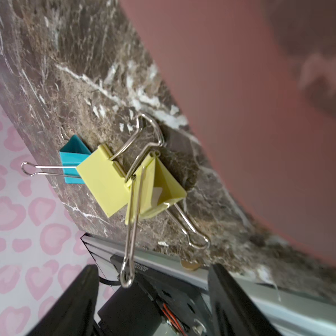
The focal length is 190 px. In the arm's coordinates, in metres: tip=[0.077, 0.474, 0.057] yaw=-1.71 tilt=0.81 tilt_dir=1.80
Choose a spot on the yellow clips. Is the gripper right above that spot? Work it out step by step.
Yellow clips: pixel (154, 188)
Going straight down, the gripper lands at: (201, 218)
Gap right in the picture ~ -0.023 m
Gap up in the picture ~ 0.022 m
Picture right, in the arm's axes = (cos(yaw), sin(yaw)) = (cos(-1.71), sin(-1.71)) = (-0.139, -0.990)
Picture up, in the arm's axes = (-sin(yaw), cos(yaw)) = (0.990, -0.139)
Move = gap right * picture right + gap up * picture up = -0.023 * (-0.139, -0.990) + 0.022 * (0.990, -0.139) = (0.025, 0.020) m
Goal = tip + move = (0.077, 0.474) + (0.025, 0.020) = (0.102, 0.494) m
Distance to move = sqrt(0.025**2 + 0.020**2) = 0.032 m
Lined up (within 0.02 m)? 0.032 >= 0.02, so no
